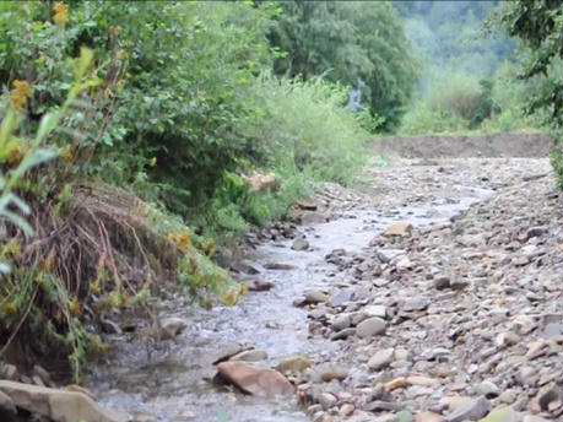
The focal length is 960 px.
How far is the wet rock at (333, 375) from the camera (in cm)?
595.7
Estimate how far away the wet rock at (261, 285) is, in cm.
831.2
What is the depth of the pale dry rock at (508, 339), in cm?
576.2
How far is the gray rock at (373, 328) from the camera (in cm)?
679.3
